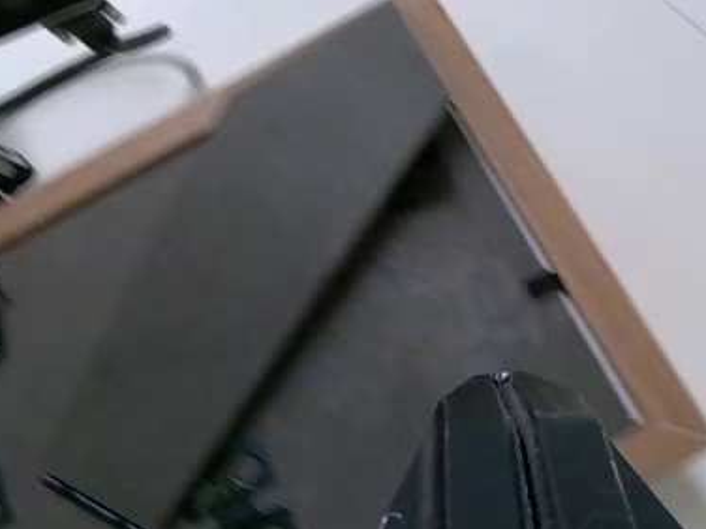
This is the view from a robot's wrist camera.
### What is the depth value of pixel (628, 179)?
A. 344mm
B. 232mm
B

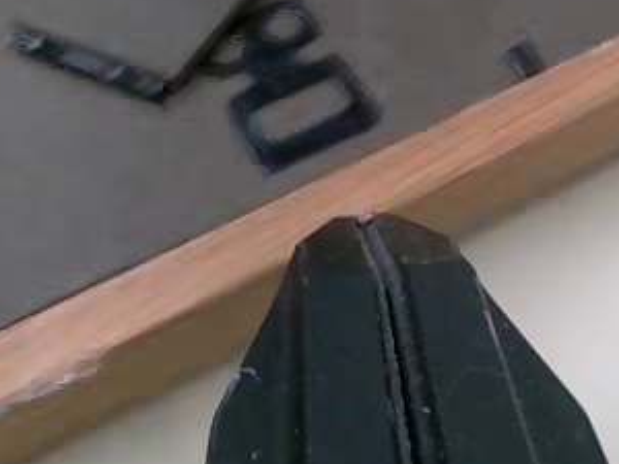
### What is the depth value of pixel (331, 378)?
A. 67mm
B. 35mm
A

